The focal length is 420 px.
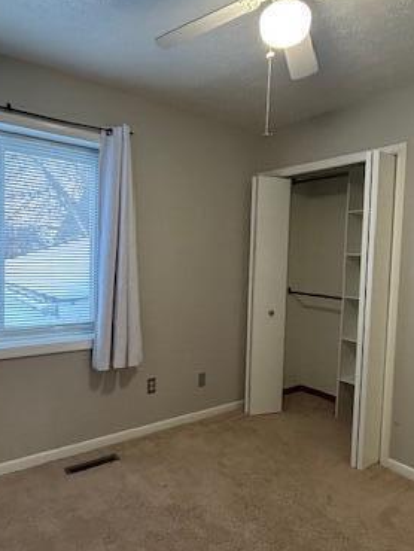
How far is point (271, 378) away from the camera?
3.63 metres

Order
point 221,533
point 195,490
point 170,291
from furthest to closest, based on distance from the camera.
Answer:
point 170,291 > point 195,490 > point 221,533

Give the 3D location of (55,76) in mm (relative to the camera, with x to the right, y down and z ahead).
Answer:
(-943, -1233, 2616)

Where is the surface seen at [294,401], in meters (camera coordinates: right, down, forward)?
(0.80, 1.18, 3.98)

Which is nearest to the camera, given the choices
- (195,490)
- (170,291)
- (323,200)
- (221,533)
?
(221,533)

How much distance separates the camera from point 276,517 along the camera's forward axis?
2.21m

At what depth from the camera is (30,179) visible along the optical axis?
2.60m

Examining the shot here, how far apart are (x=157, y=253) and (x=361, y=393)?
5.52ft

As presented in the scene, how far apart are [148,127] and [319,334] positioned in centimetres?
247

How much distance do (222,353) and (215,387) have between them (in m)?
0.29

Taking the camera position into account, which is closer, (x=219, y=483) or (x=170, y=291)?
(x=219, y=483)

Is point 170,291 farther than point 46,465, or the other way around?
point 170,291

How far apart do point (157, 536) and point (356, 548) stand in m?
0.94

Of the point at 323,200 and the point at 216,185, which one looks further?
the point at 323,200

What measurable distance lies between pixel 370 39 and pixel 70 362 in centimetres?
253

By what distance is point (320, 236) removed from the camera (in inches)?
161

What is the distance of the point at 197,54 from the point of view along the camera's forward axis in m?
2.34

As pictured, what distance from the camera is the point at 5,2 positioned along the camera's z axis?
1.90 m

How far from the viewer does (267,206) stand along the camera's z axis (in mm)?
3493

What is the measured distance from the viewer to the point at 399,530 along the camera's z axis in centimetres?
214

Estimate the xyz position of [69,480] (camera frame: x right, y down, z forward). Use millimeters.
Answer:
(-822, 1217, 2486)

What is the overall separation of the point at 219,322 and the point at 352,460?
1.42 meters

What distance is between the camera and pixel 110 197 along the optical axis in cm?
274
